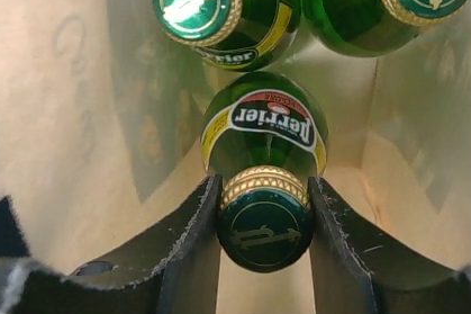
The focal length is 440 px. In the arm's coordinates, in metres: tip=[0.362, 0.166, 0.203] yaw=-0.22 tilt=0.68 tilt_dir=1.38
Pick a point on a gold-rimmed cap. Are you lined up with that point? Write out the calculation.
Gold-rimmed cap: pixel (265, 231)
Going straight down, the gripper lands at: (265, 184)
Offset right in the picture ≈ 0.001 m
Offset up in the picture ≈ -0.004 m
Picture right, in the arm's axes = (cos(yaw), sin(yaw)) = (cos(-0.22), sin(-0.22)) = (0.976, -0.218)
Picture up, in the arm's axes = (-sin(yaw), cos(yaw)) = (0.218, 0.976)
Move = offset right · picture right + offset up · picture up = 0.001 · (0.976, -0.218) + (-0.004) · (0.218, 0.976) = (0.000, -0.004) m
New position = tip + move = (0.362, 0.166) + (0.000, -0.004) = (0.362, 0.162) m
Distance to move = √(0.000² + (-0.004)²) = 0.004 m
Lined up (within 0.02 m)? 0.004 < 0.02, so yes
